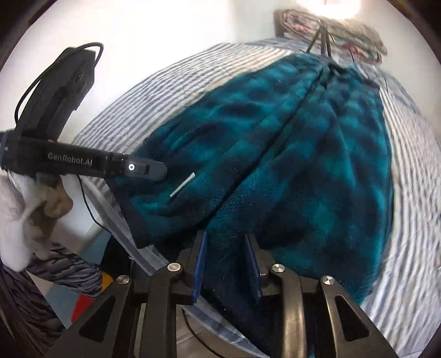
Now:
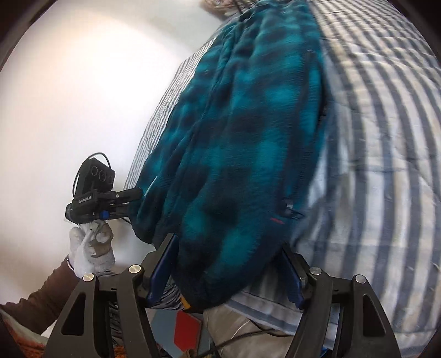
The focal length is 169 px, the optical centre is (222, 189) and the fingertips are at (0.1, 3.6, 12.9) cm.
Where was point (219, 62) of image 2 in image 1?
[298, 88]
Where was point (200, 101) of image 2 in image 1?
[265, 107]
